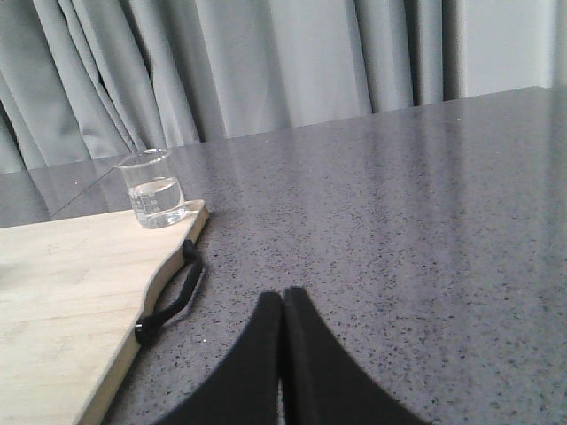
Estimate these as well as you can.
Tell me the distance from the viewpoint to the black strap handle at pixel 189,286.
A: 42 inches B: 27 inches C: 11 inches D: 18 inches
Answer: C
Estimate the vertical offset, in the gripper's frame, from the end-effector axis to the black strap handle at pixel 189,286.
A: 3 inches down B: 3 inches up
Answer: A
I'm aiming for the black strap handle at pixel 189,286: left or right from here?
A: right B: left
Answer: B
